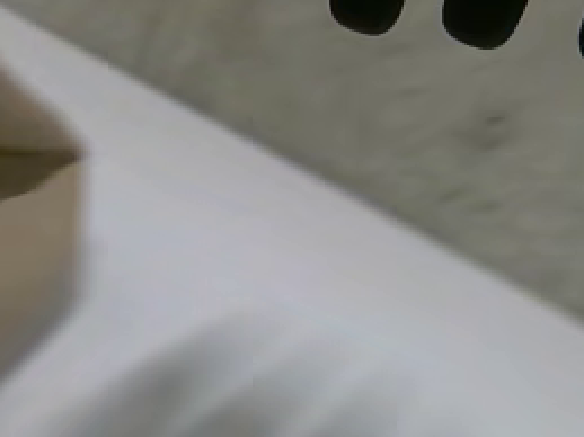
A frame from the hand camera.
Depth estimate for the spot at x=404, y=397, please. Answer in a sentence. Measured from the camera, the spot at x=404, y=397 is 0.296 m away.
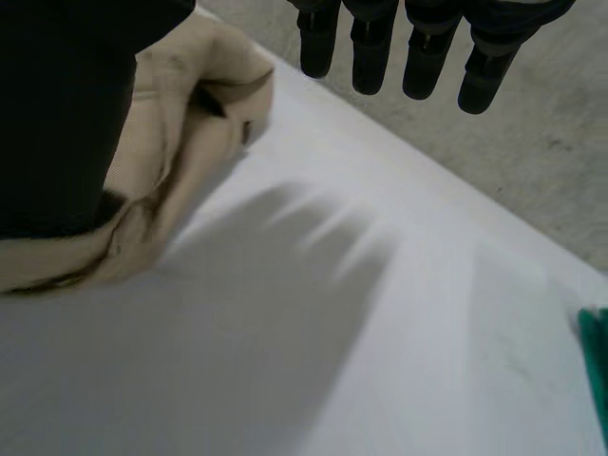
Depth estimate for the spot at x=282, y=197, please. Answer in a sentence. Measured from the camera, the spot at x=282, y=197 is 0.241 m away.
